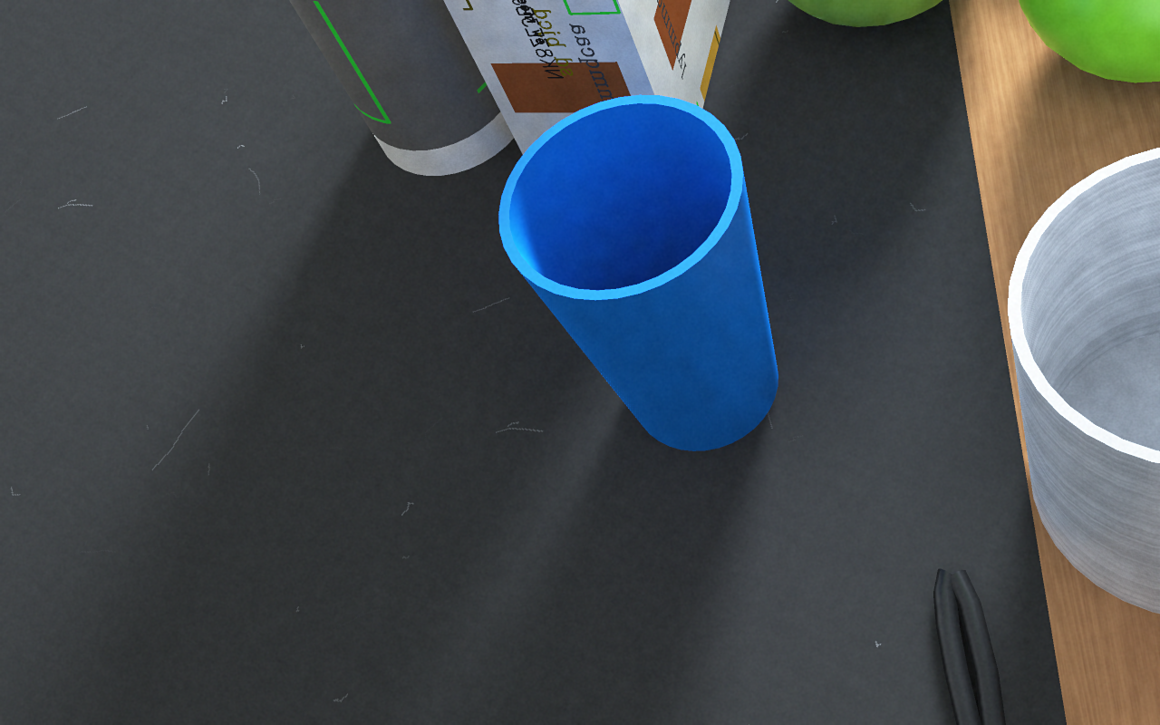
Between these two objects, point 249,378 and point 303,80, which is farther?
point 303,80

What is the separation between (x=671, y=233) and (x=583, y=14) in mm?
74

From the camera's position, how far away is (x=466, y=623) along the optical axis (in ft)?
1.600

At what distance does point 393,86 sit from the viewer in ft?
1.793

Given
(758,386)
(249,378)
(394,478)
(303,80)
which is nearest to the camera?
(758,386)

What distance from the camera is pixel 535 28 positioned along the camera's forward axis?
0.503m

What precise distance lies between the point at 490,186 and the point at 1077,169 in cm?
20.2

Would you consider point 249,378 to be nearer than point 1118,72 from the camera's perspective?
No

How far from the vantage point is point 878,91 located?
0.548 metres

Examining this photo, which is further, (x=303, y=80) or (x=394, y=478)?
(x=303, y=80)

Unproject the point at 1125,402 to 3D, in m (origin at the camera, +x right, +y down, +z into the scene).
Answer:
(0.155, 0.011, 0.458)

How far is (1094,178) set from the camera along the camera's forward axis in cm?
40.2

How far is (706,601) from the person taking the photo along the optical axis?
0.468 metres

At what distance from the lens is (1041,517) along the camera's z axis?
447 mm

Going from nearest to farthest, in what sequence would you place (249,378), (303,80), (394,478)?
(394,478), (249,378), (303,80)

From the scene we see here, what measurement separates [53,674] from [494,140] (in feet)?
0.775

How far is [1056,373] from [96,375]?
1.107 ft

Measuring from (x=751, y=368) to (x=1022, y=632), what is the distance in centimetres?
10.5

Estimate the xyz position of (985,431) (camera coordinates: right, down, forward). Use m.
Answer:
(0.119, 0.020, 0.470)

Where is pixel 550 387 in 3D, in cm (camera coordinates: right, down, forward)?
(-1.0, 0.8, 52.4)

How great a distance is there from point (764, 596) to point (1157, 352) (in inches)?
5.25

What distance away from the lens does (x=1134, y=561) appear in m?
0.408

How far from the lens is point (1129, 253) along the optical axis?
431mm
